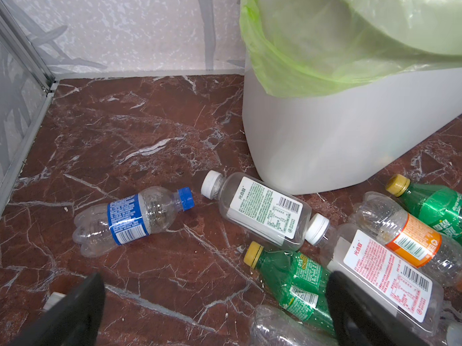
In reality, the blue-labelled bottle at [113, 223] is 5 cm wide.
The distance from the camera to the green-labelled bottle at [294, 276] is 28 cm.
